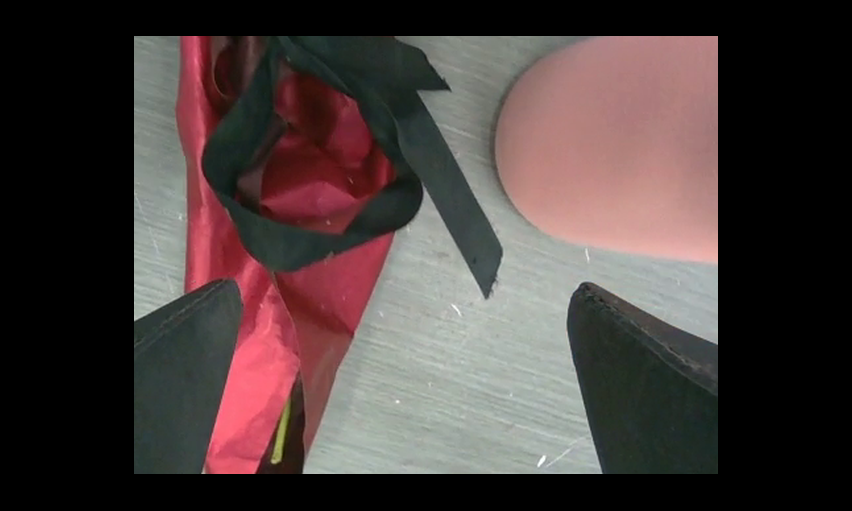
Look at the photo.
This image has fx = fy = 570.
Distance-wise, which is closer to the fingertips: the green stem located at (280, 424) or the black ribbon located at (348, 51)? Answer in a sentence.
The black ribbon, it's closer.
